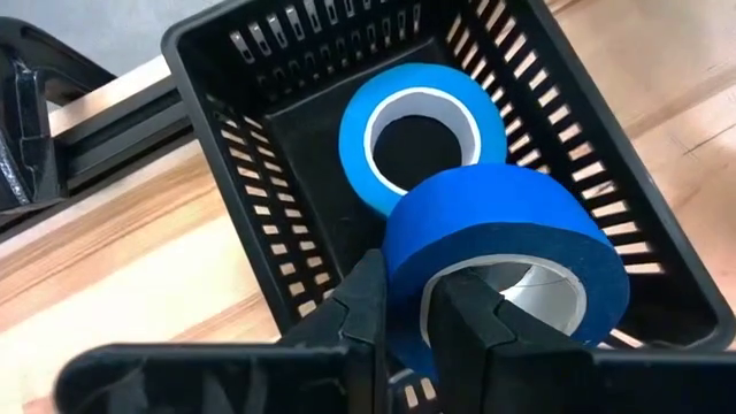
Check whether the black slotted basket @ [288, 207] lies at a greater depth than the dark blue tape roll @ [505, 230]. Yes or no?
yes
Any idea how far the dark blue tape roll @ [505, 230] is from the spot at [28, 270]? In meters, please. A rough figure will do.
approx 0.20 m
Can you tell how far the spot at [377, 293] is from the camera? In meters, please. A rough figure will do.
I'd estimate 0.08 m.
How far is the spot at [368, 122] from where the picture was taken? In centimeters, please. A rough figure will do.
It's about 14 cm away.
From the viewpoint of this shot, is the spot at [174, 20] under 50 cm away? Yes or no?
no
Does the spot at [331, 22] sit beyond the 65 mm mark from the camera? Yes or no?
yes
